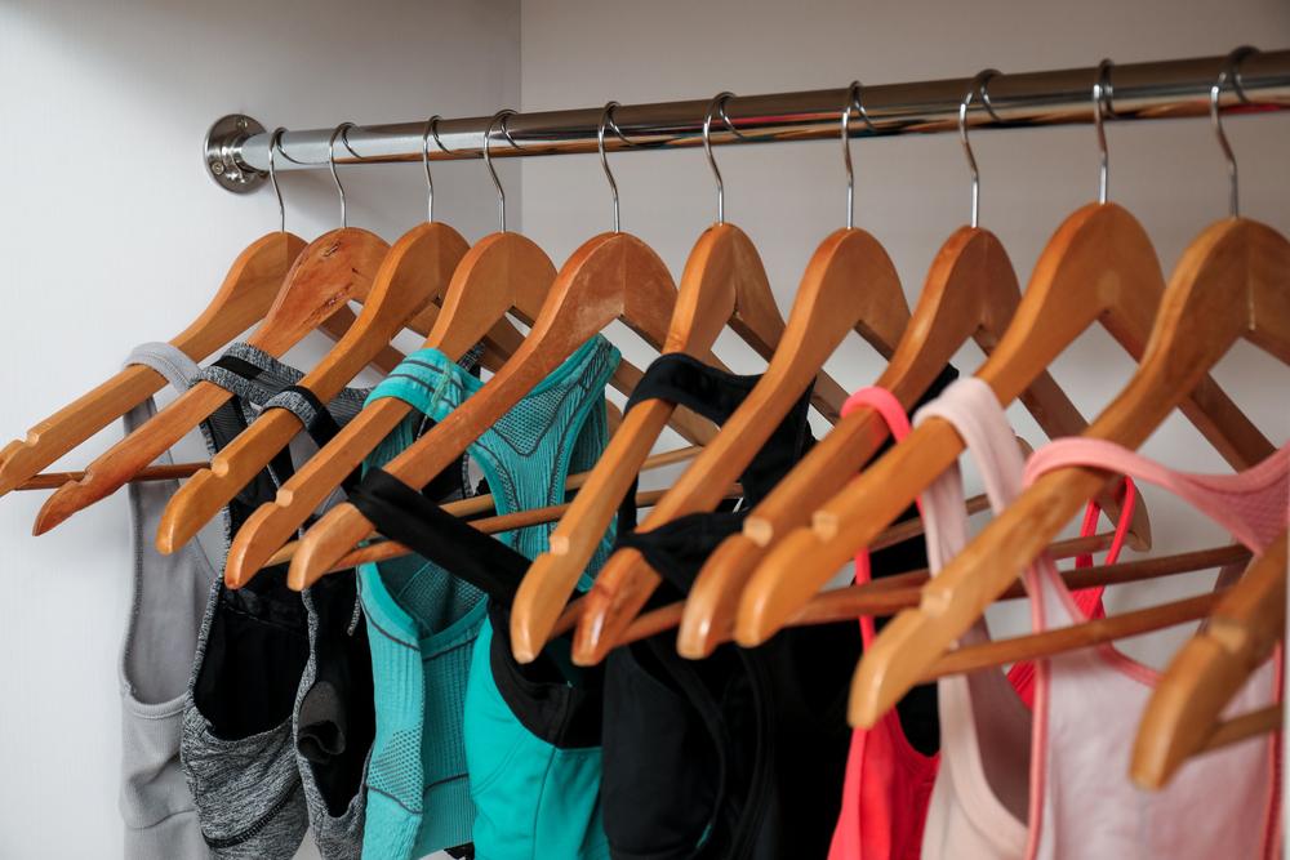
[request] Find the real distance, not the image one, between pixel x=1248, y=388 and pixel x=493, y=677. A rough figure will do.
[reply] 56 centimetres
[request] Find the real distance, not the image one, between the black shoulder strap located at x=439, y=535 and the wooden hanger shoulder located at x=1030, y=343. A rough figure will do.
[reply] 28 centimetres
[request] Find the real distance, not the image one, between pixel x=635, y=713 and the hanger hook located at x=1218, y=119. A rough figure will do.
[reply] 37 centimetres
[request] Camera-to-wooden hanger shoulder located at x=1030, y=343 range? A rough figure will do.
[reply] 80 centimetres
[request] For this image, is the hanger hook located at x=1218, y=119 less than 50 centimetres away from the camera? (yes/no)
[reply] no
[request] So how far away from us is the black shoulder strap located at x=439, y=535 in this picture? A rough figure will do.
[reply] 85 centimetres
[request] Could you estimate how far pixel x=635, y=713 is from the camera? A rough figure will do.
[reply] 84 centimetres
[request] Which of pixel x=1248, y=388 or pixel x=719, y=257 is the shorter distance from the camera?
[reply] pixel x=719, y=257
